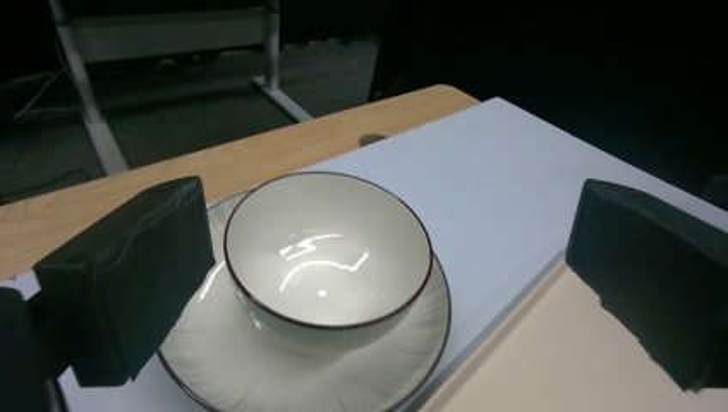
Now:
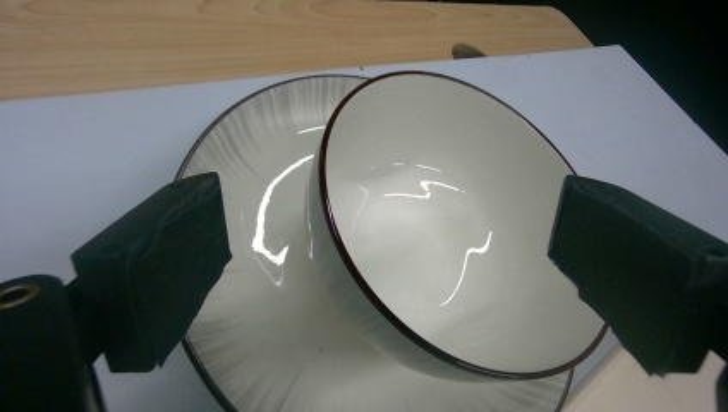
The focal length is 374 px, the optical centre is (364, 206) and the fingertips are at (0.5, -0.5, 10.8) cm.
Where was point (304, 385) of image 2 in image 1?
[259, 390]
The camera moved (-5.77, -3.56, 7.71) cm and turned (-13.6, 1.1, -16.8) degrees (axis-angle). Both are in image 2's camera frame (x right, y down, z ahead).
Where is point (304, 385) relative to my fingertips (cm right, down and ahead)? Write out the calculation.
In image 1: (259, 390)
Lens distortion: small
Corrected for the turn = (259, 390) rotated by (13.6, -1.1, 16.8) degrees = (226, 256)
Parallax in y = 256 - 385 = -129 px
Pixels from centre = 256 - 206 = 50 px
Depth = (focal length * move down - pixels from centre * move ahead) / parallax = (374 * (-3.56) - 50 * 7.71) / (-129) = (-1331.44 - 385.5) / (-129) = -1716.94 / (-129) = 13.3 cm
Right of the camera = (x - centre x) * depth / focal length = (304 - 364) * 13.3 / 374 = -2.1 cm
Down from the camera = (y - centre y) * depth / focal length = (385 - 206) * 13.3 / 374 = 6.4 cm
From the fingertips = (right, down, depth) - fingertips = (-2.1, 6.4, 13.3) - (0.5, -0.5, 10.8) = (-2.6, 6.9, 2.5) cm
Would closing now pinch that exact spot? no
